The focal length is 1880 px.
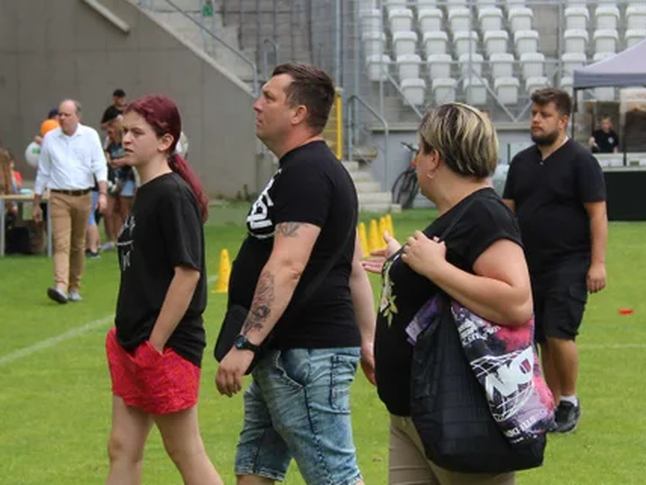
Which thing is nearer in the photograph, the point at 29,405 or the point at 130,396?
the point at 130,396

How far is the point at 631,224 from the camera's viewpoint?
89.3ft

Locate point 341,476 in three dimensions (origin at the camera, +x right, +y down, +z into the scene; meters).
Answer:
(0.06, 0.74, 5.92)

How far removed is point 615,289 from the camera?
58.1 ft

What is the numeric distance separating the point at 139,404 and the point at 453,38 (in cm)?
2602

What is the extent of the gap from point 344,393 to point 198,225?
820 millimetres

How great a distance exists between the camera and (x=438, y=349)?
4.87m

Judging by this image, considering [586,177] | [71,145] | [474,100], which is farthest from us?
[474,100]

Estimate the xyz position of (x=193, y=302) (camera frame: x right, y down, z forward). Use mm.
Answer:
(-440, 206, 6397)

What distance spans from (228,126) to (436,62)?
12.2 feet

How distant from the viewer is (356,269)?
6106 millimetres

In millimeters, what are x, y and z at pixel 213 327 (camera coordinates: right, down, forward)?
(-877, 678, 15039)

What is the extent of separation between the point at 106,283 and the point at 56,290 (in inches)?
73.2

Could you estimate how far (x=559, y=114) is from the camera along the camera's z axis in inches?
373

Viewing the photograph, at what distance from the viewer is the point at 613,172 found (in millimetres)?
27927

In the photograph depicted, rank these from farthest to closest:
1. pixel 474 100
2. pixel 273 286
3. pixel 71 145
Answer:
pixel 474 100 > pixel 71 145 > pixel 273 286

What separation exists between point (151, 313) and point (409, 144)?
2282 cm

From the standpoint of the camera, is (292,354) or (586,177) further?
(586,177)

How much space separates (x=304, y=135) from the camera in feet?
19.3

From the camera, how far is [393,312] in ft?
16.4

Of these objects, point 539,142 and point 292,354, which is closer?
point 292,354

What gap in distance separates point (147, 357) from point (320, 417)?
0.73m

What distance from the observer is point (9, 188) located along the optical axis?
69.8 ft
